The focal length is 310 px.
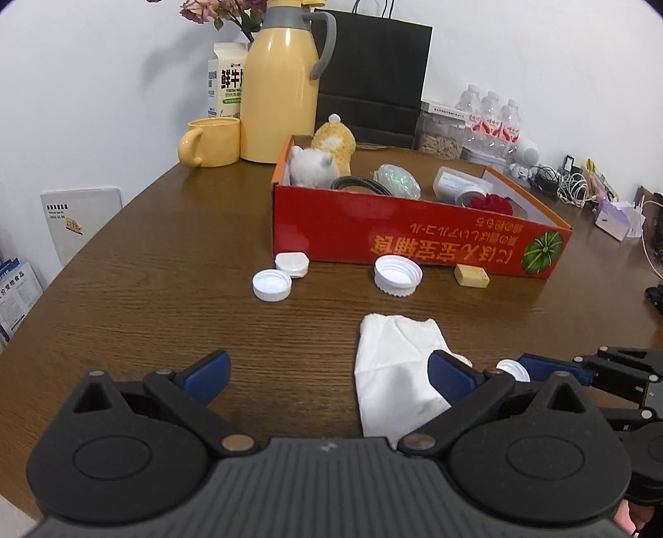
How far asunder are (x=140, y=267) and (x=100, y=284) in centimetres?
4.2

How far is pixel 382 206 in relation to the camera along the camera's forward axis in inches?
9.61

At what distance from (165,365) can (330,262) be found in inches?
6.52

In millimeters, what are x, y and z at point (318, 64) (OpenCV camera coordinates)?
(-19, -344, 416)

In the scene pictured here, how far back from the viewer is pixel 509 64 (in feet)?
1.888

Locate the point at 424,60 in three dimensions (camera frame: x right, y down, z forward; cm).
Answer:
(19.7, -45.0, 50.7)

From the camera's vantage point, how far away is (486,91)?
632mm

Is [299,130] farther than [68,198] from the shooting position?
No

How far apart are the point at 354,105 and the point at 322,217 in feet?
1.511

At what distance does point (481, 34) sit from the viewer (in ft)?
1.760

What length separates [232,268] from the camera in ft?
0.851

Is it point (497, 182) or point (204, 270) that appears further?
point (497, 182)

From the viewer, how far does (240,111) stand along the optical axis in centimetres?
47.8

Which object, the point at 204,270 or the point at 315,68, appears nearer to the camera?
the point at 204,270

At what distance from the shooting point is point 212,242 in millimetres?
290

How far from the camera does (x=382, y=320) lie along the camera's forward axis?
21.4 cm

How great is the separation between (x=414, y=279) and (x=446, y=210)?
0.066 metres

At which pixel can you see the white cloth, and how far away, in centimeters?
(394, 372), 17.8 centimeters
